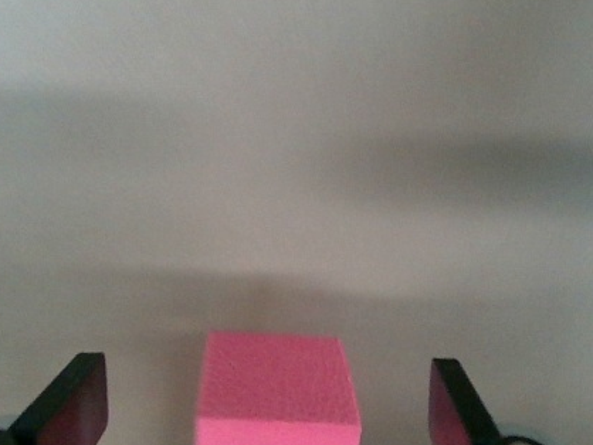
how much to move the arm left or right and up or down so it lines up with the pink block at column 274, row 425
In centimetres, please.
0.1 centimeters right, 1.7 centimeters down
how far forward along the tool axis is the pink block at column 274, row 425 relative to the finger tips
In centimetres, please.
0.8 centimeters
